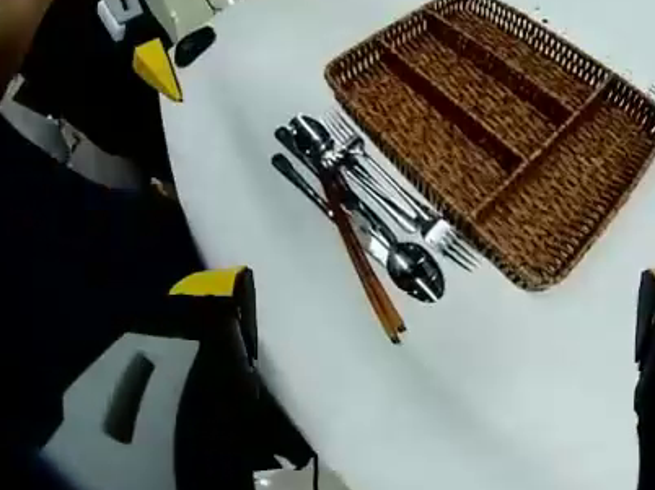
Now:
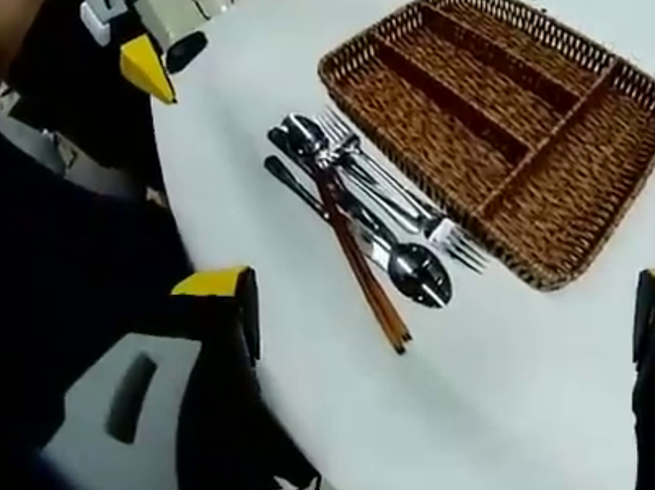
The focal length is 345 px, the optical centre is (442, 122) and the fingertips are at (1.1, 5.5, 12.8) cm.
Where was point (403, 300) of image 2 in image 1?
[399, 294]
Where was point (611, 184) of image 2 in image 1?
[599, 194]
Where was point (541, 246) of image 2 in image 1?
[529, 250]
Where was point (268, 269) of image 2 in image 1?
[271, 263]
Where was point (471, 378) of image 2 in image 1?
[461, 372]
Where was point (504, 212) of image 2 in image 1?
[495, 216]
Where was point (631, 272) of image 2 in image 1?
[617, 277]
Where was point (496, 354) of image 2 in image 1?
[483, 347]
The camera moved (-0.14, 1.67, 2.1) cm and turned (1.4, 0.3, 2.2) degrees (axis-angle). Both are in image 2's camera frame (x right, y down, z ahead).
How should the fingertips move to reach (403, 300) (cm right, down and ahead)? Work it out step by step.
In image 1: (399, 294)
Lens distortion: too large to triangulate
Depth by eye ~ 27.2 cm
Right of the camera ~ -3.4 cm
Down from the camera ~ 15.7 cm
Offset = (right, down, depth) - fingertips = (-3.4, 15.7, 27.2) - (1.1, 5.5, 12.8) = (-4.5, 10.2, 14.4) cm
If I closed now, would that point be between the fingertips? no
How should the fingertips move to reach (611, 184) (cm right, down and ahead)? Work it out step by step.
In image 1: (599, 194)
Lens distortion: large, but it mostly cancels out here
Without the rotation = (599, 194) rotated by (-1.4, -0.3, -2.2) degrees = (600, 197)
Parallax in y = 197 - 184 = 13 px
Pixels from centre = 197 - 122 = 75 px
Depth = (focal length * move down - pixels from centre * move ahead) / parallax = (345 * 1.67 - 75 * 2.1) / 13 = (576.15 - 157.5) / 13 = 418.65 / 13 = 32.2 cm
Right of the camera ~ 17.5 cm
Down from the camera ~ 6.5 cm
Offset = (right, down, depth) - fingertips = (17.5, 6.5, 32.2) - (1.1, 5.5, 12.8) = (16.4, 1.0, 19.4) cm
If I closed now, would that point be between the fingertips? no
